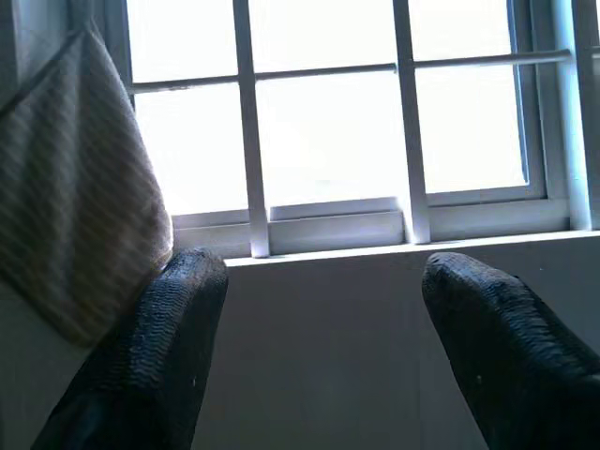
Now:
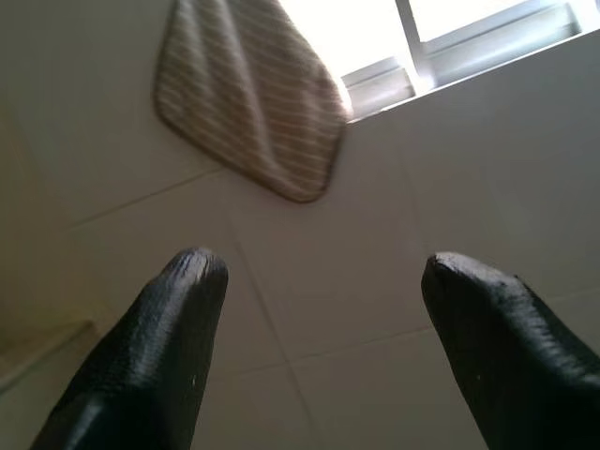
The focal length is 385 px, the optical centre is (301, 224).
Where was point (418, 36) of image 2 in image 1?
[262, 202]
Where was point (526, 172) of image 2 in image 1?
[324, 370]
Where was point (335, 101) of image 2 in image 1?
[154, 246]
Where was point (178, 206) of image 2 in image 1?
out of view
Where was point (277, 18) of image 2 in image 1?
[123, 147]
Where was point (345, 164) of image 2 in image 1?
hidden
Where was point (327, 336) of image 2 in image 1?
out of view
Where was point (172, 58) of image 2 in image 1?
out of view
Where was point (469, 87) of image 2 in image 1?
[284, 270]
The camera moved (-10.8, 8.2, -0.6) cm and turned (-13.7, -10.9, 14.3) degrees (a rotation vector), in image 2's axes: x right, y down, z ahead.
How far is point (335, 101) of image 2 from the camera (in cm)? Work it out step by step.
Match in image 1: (154, 246)
Lens distortion: small
Without the rotation = (154, 246) rotated by (13.7, 10.9, -14.3) degrees = (230, 181)
Shift in x = 230 - 335 = -105 px
Pixels from centre = 230 - 301 = -71 px
Depth = (focal length * move right - pixels from centre * move ahead) / shift = (385 * (-10.8) - (-71) * (-0.6)) / (-105) = (-4158 - 42.6) / (-105) = -4200.6 / (-105) = 40.0 cm
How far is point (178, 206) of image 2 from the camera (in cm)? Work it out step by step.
Match in image 1: out of view, so can't triangulate
Estimated depth ~ 44.5 cm
